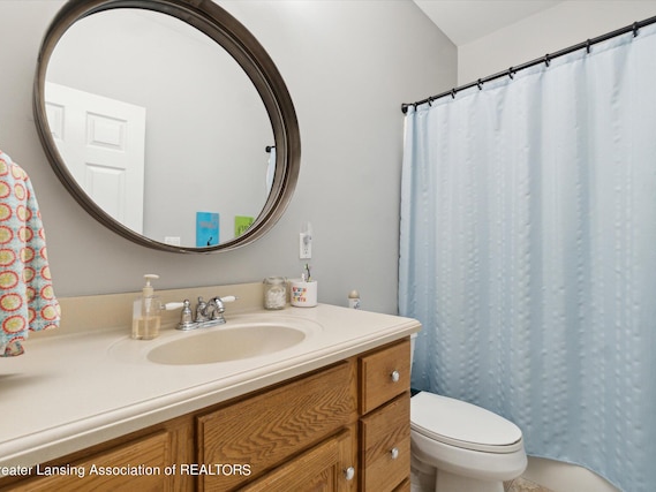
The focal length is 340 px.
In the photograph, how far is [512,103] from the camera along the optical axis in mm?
1580

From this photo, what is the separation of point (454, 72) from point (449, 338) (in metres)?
1.79

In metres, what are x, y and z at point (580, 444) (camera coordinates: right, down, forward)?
(1.02, 0.80, 1.40)

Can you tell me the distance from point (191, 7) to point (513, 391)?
1.93 m

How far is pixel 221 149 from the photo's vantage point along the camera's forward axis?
1.15m

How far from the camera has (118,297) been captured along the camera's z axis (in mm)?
889

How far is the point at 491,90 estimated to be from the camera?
1.64 metres

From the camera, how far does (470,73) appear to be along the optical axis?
2.31m

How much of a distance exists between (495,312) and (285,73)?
4.58 feet

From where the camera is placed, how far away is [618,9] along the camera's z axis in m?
1.79

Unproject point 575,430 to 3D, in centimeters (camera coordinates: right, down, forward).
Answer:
(101, 75, 141)

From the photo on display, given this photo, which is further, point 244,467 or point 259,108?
point 259,108

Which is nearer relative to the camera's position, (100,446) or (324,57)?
(100,446)

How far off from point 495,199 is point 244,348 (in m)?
1.31

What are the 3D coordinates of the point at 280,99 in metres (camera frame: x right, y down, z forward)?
(-0.18, -0.55, 1.28)

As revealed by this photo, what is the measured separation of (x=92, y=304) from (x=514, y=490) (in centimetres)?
185

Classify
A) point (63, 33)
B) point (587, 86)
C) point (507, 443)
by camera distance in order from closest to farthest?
point (63, 33) → point (507, 443) → point (587, 86)

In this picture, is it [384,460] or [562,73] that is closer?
[384,460]

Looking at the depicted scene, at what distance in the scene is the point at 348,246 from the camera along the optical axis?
1566 mm

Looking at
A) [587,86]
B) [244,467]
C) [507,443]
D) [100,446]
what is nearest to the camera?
[100,446]

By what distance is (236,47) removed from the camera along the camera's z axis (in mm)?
1169

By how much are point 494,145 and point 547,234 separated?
48 centimetres

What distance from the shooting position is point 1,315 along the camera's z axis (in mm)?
484
